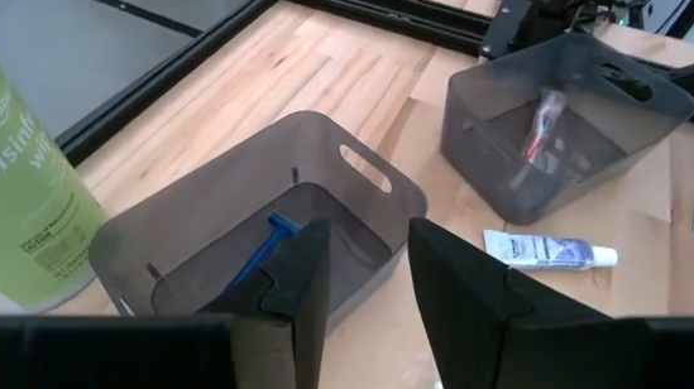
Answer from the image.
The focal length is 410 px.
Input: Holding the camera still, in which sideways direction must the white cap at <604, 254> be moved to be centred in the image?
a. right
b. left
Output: b.
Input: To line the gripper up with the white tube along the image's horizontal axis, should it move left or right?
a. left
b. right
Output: b.
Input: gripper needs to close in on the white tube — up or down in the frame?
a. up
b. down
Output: b.
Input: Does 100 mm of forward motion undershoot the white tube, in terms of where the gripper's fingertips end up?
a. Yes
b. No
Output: a.
